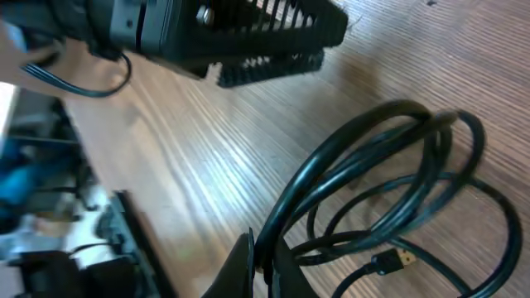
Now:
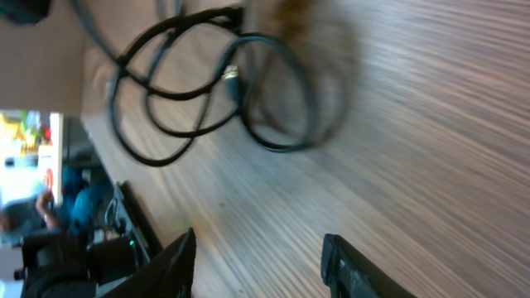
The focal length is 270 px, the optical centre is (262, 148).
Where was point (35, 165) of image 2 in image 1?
out of view
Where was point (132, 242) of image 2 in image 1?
[135, 267]
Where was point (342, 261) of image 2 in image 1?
on the gripper
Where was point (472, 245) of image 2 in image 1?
out of view
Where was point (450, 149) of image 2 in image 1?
out of view
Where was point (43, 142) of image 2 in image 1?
out of view
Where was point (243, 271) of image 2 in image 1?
out of view
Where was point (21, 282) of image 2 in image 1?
out of view
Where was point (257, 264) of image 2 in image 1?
out of view
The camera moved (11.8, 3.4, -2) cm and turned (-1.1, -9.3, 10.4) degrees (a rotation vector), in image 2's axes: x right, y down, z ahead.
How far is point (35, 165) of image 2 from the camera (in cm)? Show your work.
In image 1: out of view, so can't triangulate
Estimated depth ≈ 192.2 cm
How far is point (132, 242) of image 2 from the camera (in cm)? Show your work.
In image 1: (135, 267)
Lens distortion: small
Corrected for the turn = (135, 267) rotated by (1.1, 9.3, -10.4) degrees = (207, 271)
Shift in x = 207 - 132 = 75 px
Pixels from centre = 207 - 262 = -55 px
Depth = (focal length × move right - pixels from centre × move ahead) / shift = (270 × 11.8 - (-55) × (-2)) / 75 = (3186 - 110) / 75 = 3076 / 75 = 41.0 cm
